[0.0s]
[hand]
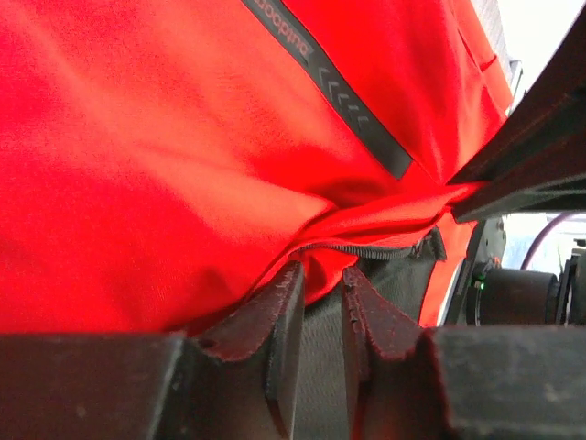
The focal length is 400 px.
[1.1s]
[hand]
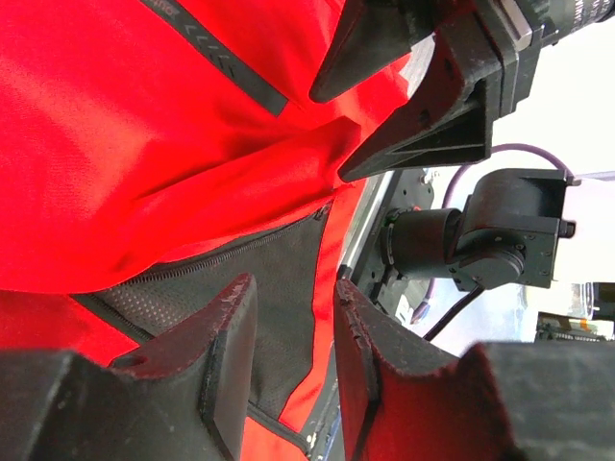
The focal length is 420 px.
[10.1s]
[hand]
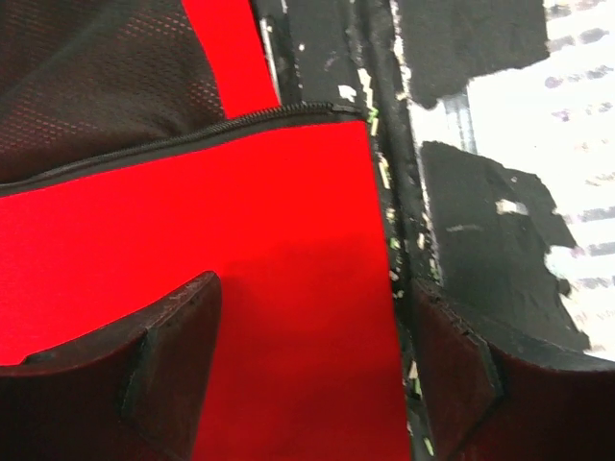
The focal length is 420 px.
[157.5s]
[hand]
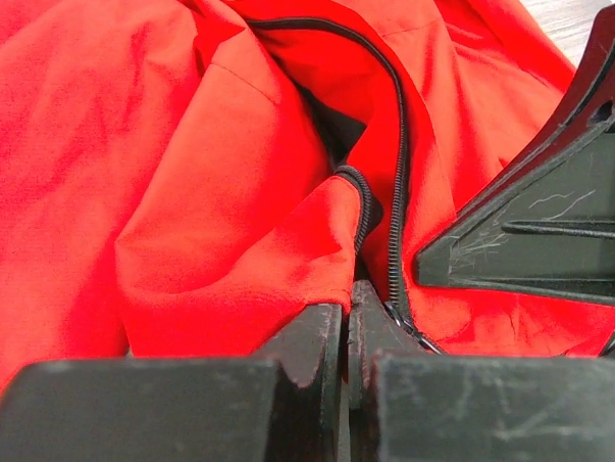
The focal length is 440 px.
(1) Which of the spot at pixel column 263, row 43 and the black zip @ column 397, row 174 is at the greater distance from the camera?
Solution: The spot at pixel column 263, row 43.
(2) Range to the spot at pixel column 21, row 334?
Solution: 24.4 cm.
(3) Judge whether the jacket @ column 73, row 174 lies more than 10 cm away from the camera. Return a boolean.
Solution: True
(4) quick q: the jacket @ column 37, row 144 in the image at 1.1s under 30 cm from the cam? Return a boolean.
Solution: True
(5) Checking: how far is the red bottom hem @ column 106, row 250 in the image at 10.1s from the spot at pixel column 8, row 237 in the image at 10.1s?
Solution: 5.7 cm.
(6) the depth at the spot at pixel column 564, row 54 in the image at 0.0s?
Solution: 12.9 cm.
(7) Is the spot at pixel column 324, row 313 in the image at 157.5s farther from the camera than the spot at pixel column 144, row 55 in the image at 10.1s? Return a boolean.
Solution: False
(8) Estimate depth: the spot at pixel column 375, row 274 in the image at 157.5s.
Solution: 16.0 cm.
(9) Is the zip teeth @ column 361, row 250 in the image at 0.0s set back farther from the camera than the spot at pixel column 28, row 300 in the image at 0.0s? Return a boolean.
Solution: True
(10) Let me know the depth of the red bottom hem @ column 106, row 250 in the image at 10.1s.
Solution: 17.2 cm.
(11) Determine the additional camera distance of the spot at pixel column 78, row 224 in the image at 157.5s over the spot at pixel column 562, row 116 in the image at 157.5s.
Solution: 12.4 cm.
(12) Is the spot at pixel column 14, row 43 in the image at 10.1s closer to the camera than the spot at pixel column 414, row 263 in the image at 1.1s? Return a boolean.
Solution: True
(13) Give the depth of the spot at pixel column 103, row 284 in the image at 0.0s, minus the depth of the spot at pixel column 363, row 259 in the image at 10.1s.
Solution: -4.5 cm.
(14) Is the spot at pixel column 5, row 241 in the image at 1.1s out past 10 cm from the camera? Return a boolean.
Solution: True
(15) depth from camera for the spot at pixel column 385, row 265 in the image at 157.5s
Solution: 16.0 cm.
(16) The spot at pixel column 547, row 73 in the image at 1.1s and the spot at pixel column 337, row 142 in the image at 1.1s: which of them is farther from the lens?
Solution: The spot at pixel column 547, row 73 in the image at 1.1s.
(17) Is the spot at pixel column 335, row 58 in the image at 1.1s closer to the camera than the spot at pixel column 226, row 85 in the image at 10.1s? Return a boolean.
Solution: False
